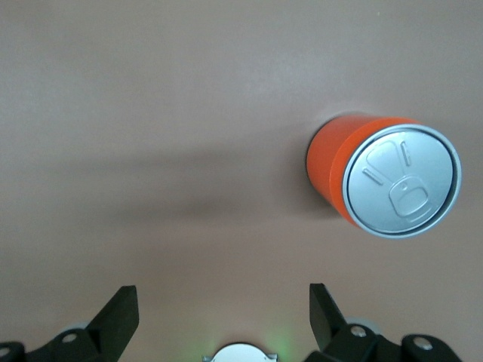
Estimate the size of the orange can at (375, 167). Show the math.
Real size ≈ 25.2 cm
Opposite edges: (313, 136), (451, 205)
Size in pixels = √((451 − 313)² + (205 − 136)²) = 154 px
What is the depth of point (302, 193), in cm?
62.3
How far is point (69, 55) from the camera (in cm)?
56.1
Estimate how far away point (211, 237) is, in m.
0.650
